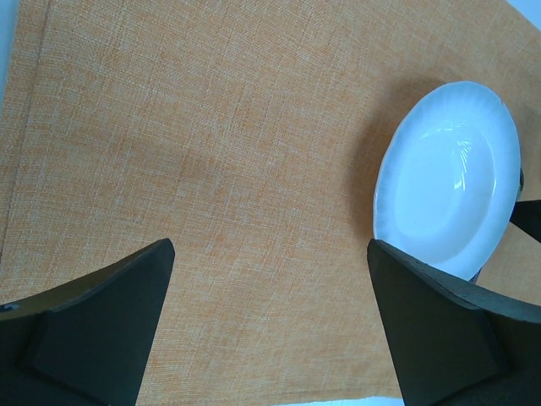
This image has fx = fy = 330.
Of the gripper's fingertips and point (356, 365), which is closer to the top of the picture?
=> the gripper's fingertips
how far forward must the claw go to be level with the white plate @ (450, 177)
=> 16.1 cm
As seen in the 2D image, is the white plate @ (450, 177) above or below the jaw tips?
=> above
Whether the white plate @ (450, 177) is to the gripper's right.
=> yes
